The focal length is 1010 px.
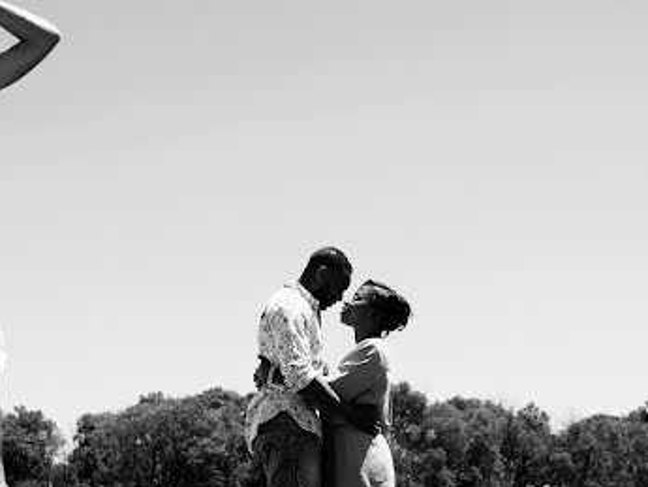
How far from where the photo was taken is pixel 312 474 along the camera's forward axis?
21.2ft

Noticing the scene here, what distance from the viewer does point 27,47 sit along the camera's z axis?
4.45m

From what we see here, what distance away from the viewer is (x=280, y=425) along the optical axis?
644 centimetres

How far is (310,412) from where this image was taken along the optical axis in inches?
256

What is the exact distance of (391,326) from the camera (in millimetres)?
7012
